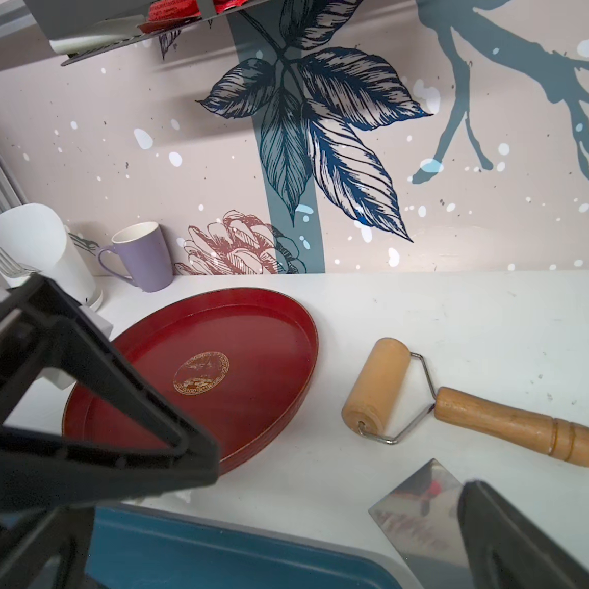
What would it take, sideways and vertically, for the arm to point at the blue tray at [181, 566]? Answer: 0.083 metres left / 0.193 metres down
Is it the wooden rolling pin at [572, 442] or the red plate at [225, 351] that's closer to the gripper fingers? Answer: The wooden rolling pin
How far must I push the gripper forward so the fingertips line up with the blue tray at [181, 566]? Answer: Around 0.085 metres
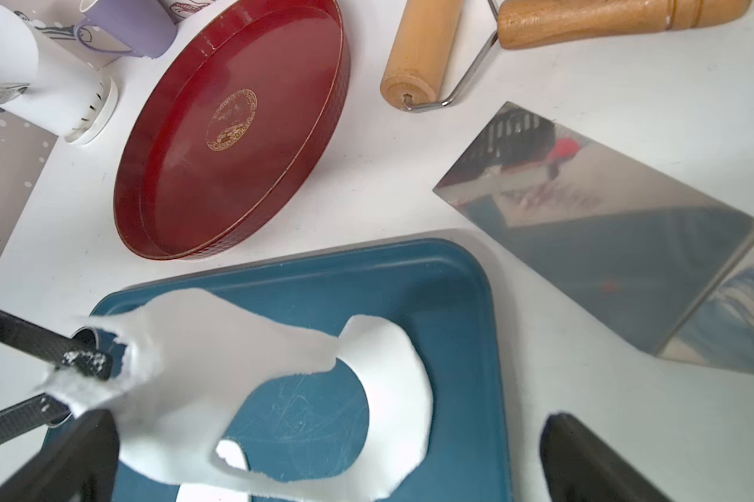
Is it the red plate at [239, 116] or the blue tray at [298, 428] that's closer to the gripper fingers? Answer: The blue tray
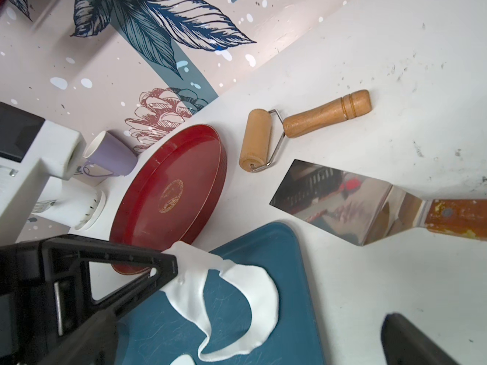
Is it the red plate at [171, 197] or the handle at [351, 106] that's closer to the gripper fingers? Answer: The handle
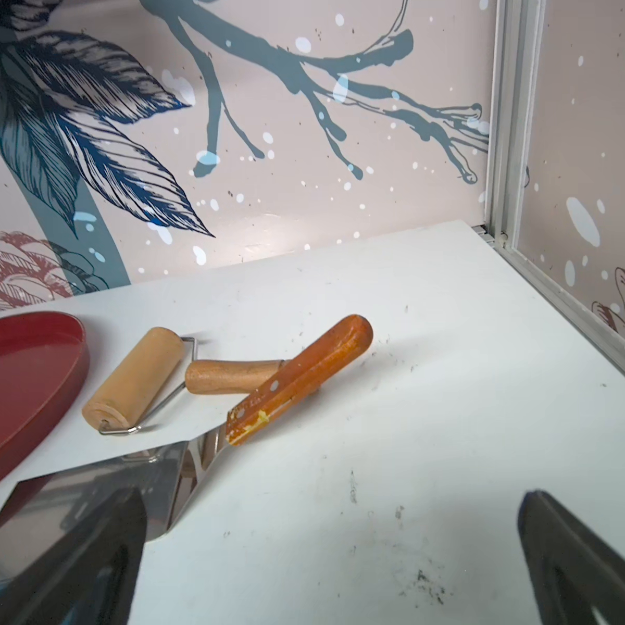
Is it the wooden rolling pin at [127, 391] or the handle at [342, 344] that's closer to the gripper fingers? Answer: The handle
